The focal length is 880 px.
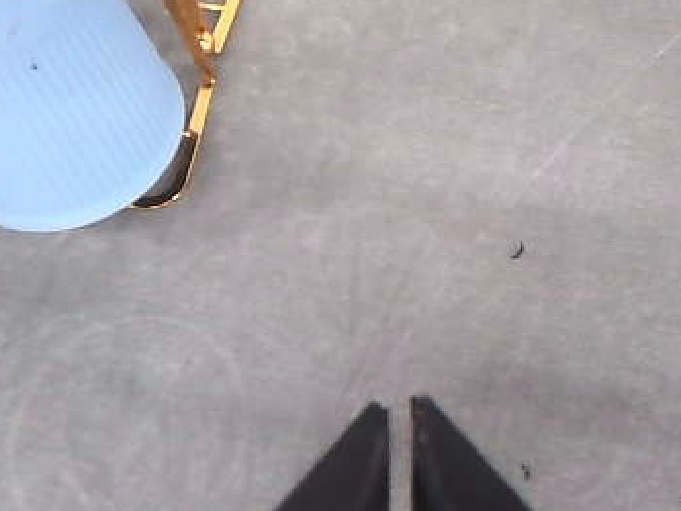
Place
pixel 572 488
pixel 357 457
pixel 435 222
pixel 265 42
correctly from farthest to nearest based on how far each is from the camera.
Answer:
pixel 265 42 → pixel 435 222 → pixel 572 488 → pixel 357 457

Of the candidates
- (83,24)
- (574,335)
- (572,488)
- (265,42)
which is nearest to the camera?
(83,24)

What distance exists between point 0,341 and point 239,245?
0.299 feet

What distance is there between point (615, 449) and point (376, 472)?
21.8 cm

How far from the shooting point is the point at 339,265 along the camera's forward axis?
1.092 feet

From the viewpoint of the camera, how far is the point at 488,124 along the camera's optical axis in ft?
1.157

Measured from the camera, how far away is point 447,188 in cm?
34.3

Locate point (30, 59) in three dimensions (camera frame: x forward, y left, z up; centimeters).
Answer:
(24.1, 8.2, 5.2)

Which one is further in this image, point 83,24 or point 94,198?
point 94,198

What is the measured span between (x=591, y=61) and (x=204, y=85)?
16.1 cm

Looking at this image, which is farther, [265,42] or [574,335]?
[265,42]

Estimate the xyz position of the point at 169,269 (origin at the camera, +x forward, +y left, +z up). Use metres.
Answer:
(0.338, 0.064, -0.005)

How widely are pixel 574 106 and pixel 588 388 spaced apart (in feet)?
0.384

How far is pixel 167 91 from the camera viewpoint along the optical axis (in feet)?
0.983

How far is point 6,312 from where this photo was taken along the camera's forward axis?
0.336 metres

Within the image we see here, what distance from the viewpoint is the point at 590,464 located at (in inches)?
11.64

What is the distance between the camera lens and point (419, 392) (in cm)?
31.0

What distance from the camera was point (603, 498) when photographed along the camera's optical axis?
291 millimetres

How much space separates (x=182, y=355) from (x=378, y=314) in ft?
0.235

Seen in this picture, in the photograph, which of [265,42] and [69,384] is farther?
[265,42]

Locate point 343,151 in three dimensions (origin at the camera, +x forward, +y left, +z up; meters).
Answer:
(0.353, -0.001, 0.042)

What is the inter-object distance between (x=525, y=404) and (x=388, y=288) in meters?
0.065

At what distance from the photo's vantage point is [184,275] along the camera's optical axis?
1.104 feet
